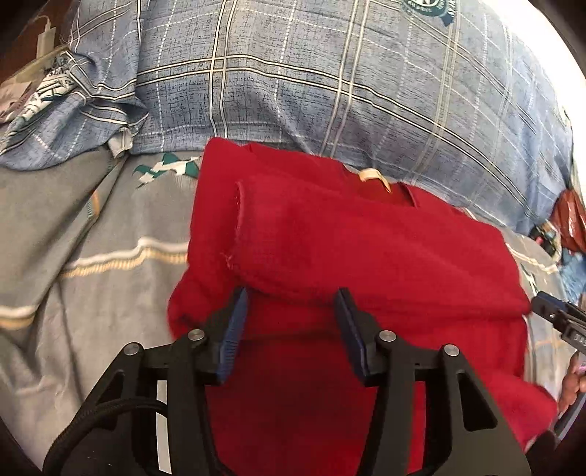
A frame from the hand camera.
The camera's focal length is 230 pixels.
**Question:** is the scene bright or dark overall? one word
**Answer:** Bright

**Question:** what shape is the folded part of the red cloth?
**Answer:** It's roughly rectangular with soft, rounded corners.

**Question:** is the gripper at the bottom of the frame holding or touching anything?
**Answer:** Its black fingers are over the red cloth and don't appear to be gripping it, though contact is hard to tell.

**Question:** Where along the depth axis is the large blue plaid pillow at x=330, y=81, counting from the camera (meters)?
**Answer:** The distance between the lens and the large blue plaid pillow at x=330, y=81 is 0.204 m.

